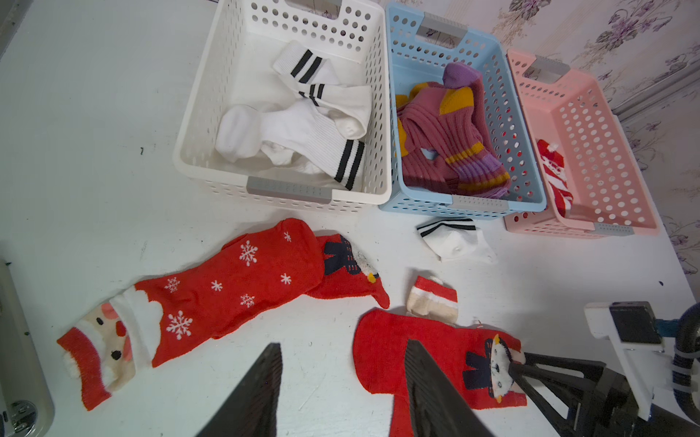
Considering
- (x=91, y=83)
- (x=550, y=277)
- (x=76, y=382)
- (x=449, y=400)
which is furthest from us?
(x=550, y=277)

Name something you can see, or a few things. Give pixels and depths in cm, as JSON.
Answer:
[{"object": "snowflake sock", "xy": [234, 279], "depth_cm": 25.8}]

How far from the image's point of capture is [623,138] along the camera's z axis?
0.418 m

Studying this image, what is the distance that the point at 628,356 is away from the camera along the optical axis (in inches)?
8.98

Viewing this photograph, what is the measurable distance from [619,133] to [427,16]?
380 millimetres

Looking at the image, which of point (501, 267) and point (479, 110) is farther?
point (501, 267)

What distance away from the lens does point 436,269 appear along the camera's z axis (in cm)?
34.3

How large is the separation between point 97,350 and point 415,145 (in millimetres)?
423

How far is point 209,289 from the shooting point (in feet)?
0.829

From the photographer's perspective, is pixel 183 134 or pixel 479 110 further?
pixel 479 110

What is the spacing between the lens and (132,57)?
1.057 ft

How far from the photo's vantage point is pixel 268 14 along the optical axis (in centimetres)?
36.2

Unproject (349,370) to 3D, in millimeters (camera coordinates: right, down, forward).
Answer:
(5, 163, 276)

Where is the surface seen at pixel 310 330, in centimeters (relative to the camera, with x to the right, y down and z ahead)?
(-4.0, 12.2, 27.9)

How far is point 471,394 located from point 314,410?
0.190 m

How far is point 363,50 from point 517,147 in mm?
279

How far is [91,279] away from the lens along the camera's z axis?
242 mm

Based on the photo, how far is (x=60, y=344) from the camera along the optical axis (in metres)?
0.213
